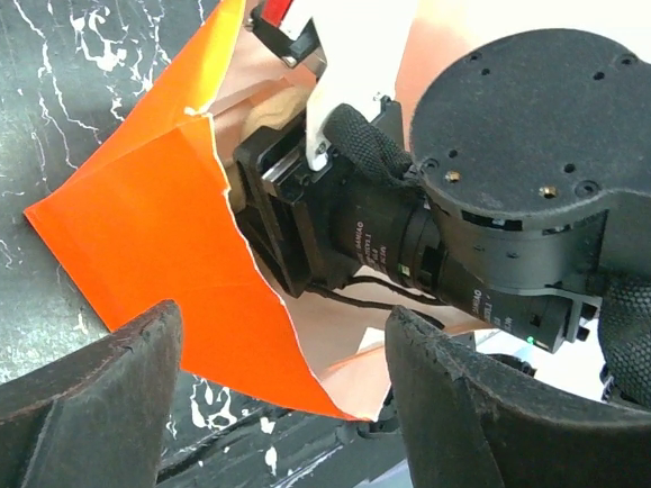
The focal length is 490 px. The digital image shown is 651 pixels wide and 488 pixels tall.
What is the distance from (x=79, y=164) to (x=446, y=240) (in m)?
0.290

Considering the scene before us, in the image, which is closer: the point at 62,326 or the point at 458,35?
the point at 458,35

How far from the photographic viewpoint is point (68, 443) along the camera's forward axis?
2.85 inches

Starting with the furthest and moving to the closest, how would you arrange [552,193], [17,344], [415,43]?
[17,344] > [415,43] > [552,193]

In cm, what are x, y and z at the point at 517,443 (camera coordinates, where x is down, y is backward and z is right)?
(2.8, -6.8, 2.6)

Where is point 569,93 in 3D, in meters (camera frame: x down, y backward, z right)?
(-0.036, -0.120, 0.058)

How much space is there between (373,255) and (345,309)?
0.138 ft

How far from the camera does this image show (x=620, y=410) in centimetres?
7.2

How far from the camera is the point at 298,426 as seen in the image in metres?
0.479

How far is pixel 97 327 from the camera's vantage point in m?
0.348

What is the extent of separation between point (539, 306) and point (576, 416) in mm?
116

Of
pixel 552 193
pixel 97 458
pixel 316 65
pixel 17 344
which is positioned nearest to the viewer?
pixel 97 458

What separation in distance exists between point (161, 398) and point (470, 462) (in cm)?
8.3

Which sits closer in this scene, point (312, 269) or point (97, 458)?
point (97, 458)

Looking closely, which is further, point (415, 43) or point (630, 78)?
point (415, 43)

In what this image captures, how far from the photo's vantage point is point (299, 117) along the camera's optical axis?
21.1cm

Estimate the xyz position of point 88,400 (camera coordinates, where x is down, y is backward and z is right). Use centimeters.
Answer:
(2.7, -8.0, -4.1)

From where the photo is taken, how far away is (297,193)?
206 millimetres

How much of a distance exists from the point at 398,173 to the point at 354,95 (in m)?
0.037

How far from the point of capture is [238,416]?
1.416ft

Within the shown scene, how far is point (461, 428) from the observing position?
0.089 metres

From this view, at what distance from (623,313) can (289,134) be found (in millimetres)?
135

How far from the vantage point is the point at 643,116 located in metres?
0.112
